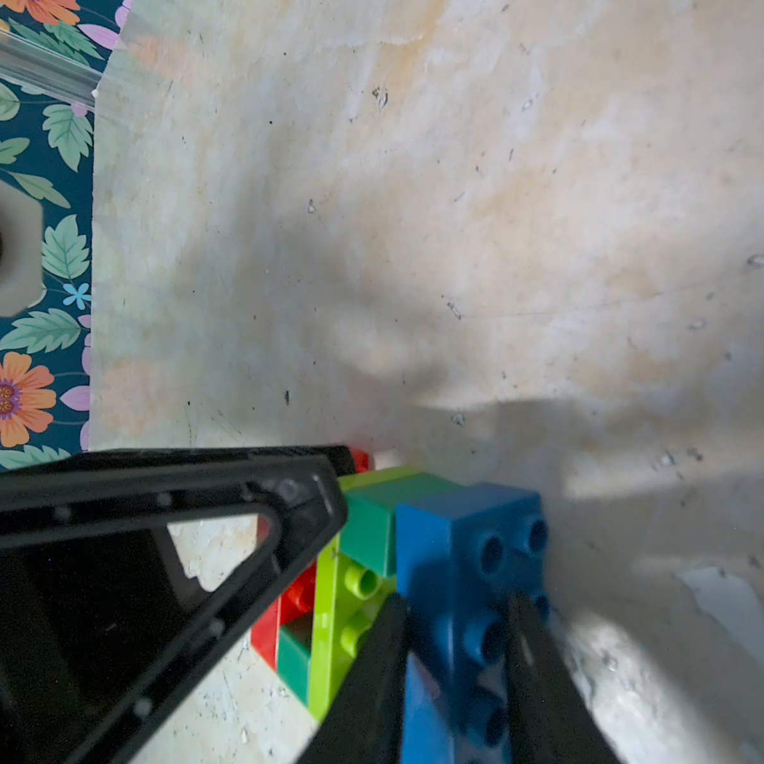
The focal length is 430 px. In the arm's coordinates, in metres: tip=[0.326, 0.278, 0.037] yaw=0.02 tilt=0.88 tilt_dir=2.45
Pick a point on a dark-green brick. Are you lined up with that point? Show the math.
Dark-green brick: at (373, 529)
Going straight down, the gripper lands at: (447, 616)
Offset right in the image ≈ -0.018 m
Offset up in the image ≈ 0.015 m
Image right, in the arm's axes = (cos(yaw), sin(yaw)) = (cos(0.02), sin(0.02)) = (1.000, 0.020)
Image up, in the arm's axes = (-sin(yaw), cos(yaw)) = (-0.020, 1.000)
Move = offset right · image right + offset up · image up = -0.018 · (1.000, 0.020) + 0.015 · (-0.020, 1.000) = (-0.018, 0.015) m
New position = tip + move = (0.326, 0.278) + (-0.018, 0.015) = (0.308, 0.293) m
Length of the move = √((-0.018)² + 0.015²) = 0.023 m
Lined up (within 0.02 m)? 0.023 ≥ 0.02, so no
